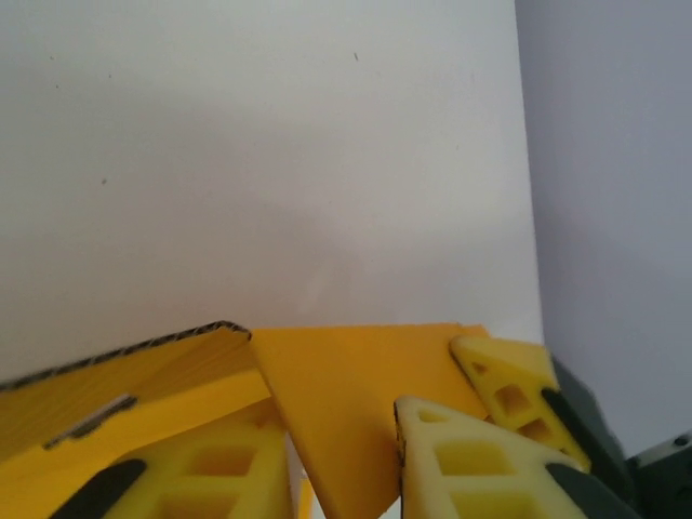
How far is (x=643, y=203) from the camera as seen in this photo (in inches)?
20.93

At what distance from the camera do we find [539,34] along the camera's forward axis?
0.58 metres

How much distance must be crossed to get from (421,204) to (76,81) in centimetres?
26.9

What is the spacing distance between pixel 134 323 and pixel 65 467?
0.06m

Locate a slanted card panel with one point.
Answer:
[346, 395]

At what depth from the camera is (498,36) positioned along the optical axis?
0.51m

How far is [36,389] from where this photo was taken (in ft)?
0.53

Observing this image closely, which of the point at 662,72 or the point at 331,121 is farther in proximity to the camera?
the point at 662,72

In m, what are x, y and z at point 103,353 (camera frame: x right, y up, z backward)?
(-0.101, -0.040, -0.179)

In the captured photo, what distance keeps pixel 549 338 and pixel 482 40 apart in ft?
1.42

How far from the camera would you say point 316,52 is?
278 millimetres

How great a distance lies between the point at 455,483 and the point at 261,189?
20.5cm

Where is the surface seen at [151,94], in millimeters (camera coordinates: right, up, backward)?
(-89, 77, -196)

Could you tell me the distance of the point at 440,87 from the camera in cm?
40.2

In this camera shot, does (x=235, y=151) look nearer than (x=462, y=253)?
Yes

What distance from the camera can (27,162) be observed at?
0.524 ft

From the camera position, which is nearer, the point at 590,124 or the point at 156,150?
the point at 156,150

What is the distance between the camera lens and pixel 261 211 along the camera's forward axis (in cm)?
24.2
